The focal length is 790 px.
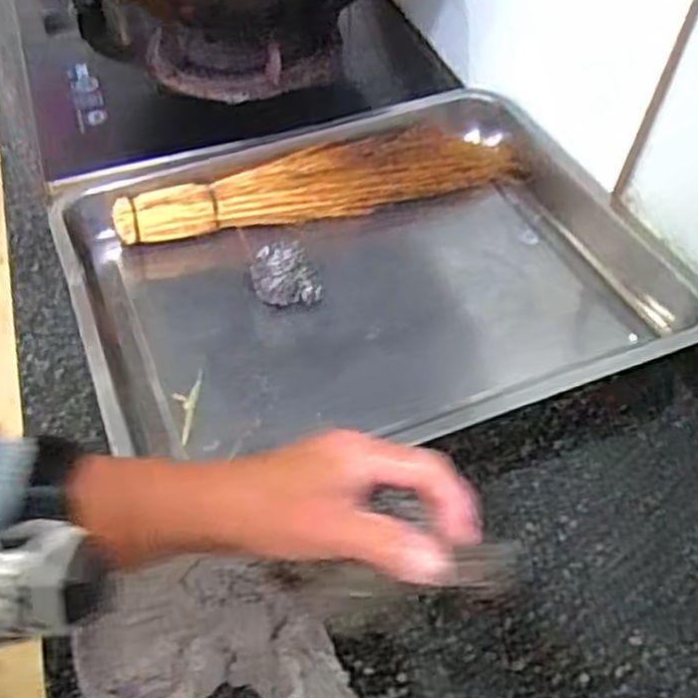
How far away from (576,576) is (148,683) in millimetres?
268

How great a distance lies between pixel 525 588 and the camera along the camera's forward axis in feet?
1.69

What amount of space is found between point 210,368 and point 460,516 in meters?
0.29

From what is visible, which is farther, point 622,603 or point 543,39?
point 543,39

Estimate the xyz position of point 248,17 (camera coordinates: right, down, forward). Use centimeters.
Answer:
(-10.2, -33.3, 77.5)

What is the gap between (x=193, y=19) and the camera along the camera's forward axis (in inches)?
30.87

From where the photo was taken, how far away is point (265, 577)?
481 mm

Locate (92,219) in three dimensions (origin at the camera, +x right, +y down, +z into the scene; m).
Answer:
(-0.229, -0.117, 0.682)

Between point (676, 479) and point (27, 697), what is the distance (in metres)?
1.04

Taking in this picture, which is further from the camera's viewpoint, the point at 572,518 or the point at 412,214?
the point at 412,214

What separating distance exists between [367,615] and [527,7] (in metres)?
0.69

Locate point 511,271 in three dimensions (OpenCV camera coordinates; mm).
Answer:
(136, -68, 702)

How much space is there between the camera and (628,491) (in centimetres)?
56.2

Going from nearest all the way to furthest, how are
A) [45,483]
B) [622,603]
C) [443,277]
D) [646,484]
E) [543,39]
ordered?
[45,483] < [622,603] < [646,484] < [443,277] < [543,39]

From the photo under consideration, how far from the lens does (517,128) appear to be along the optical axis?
31.10 inches

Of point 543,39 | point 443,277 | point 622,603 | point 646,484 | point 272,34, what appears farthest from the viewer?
point 543,39

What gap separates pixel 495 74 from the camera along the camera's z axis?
92.6 cm

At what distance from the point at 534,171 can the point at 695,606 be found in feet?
1.37

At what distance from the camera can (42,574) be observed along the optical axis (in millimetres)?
314

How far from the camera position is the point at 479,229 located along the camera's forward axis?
0.73 metres

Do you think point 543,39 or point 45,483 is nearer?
point 45,483

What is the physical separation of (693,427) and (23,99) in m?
0.81

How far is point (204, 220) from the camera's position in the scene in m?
0.68
